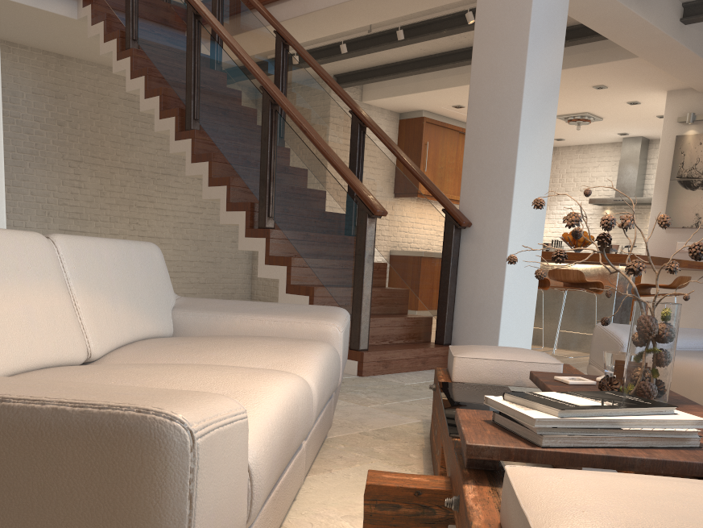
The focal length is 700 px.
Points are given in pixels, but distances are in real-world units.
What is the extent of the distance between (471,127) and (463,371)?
9.71ft

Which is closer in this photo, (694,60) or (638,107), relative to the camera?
(694,60)

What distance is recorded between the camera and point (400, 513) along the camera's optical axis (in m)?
1.57

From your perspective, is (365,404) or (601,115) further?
(601,115)

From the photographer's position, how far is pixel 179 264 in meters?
9.77

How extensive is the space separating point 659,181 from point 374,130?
4318 mm

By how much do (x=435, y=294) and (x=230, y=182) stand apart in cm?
176

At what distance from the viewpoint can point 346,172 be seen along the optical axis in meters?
4.68

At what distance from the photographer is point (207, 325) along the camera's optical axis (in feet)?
9.29

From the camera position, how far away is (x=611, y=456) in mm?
1312

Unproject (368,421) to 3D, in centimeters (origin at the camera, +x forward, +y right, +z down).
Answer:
(319, 8, 72)

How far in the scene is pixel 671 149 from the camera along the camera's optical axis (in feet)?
27.5

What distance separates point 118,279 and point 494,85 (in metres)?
3.43

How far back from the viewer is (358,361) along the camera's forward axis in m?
4.49

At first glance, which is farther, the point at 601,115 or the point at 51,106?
the point at 601,115

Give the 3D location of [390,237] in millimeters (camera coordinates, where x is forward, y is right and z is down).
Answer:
(5609, 307, -196)

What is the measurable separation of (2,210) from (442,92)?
7.21 metres

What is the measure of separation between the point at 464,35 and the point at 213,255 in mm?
4499

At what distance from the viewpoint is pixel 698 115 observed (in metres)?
8.15

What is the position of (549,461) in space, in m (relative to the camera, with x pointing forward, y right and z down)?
(1.32, 0.39, 0.38)

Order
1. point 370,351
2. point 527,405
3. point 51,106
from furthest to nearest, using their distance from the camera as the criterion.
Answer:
point 51,106
point 370,351
point 527,405

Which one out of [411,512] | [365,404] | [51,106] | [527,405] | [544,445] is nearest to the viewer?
[544,445]

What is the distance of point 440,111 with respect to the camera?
10.2 metres
